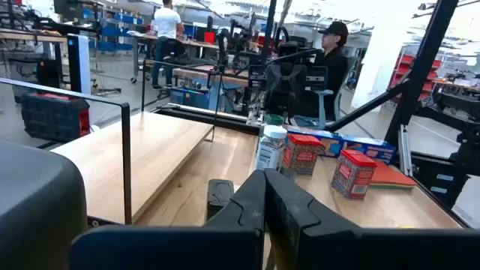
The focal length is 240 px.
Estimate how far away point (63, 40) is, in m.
2.16
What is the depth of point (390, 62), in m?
3.34
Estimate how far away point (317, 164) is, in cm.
62.0
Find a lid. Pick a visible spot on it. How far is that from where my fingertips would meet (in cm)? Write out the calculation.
Where the fingertips would meet: pixel (264, 179), depth ≈ 11.0 cm
Lid: pixel (274, 131), depth ≈ 46.1 cm
Forward = object depth − fingertip depth = 46.1 − 11.0 = 35.1 cm
Right of the fingertips ≈ 5.1 cm
Down from the fingertips ≈ -2.9 cm
Distance = √(forward² + right² + down²) = √(35.1² + 5.1² + (-2.9)²) = 35.6 cm
